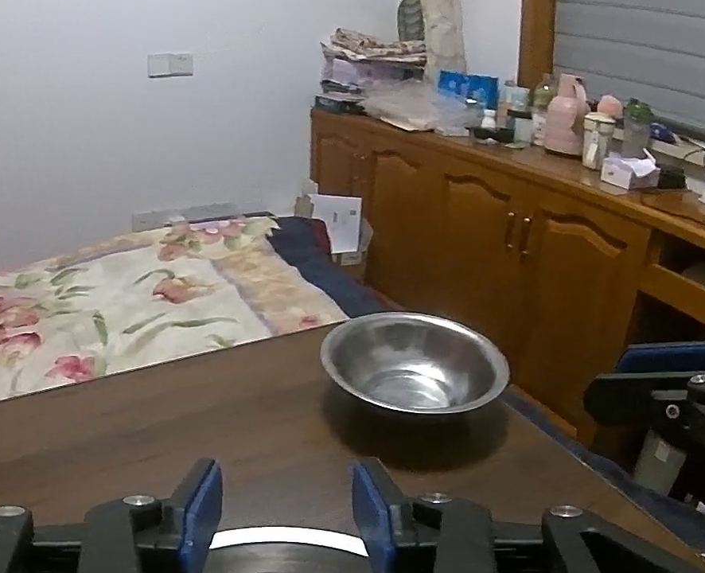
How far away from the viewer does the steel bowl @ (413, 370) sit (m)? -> 0.464 meters.
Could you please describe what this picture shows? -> A shiny metal bowl sits on a dark wooden table in front of black and blue gripper jaws, with a flower-patterned bed and a brown wooden cabinet topped with assorted items in the background.
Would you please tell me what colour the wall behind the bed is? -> The wall is white.
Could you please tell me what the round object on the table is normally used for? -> Holding or mixing food
